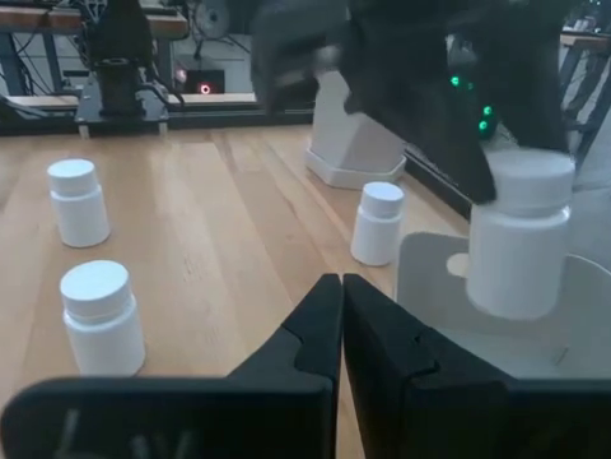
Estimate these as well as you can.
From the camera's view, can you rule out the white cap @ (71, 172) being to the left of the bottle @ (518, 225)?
no
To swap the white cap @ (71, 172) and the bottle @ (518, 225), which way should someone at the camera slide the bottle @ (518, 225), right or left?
left
